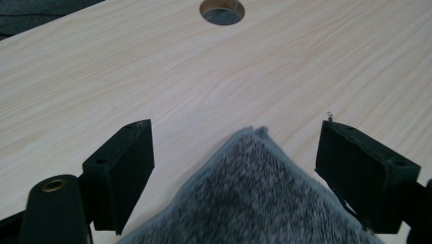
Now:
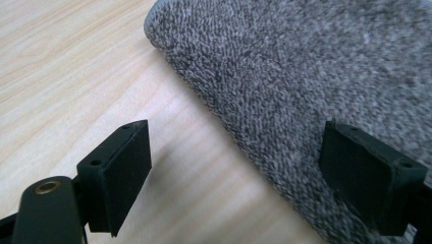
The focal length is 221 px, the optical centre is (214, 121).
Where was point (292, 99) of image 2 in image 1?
out of view
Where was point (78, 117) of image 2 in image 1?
out of view
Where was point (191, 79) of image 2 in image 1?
out of view
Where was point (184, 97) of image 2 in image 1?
out of view
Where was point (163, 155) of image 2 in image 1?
out of view
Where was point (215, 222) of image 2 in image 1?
out of view
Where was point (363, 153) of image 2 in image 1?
on the gripper
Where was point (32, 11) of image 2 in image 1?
[11, 190]
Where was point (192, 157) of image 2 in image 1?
out of view
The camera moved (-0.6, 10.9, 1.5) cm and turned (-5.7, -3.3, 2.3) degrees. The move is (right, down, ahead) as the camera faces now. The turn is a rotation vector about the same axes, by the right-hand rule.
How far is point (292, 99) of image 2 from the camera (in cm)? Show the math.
Same point in image 1: out of view, so can't triangulate
Estimated depth ≈ 10.0 cm
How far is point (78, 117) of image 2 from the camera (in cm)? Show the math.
Same point in image 1: out of view, so can't triangulate
Estimated depth ≈ 11.7 cm
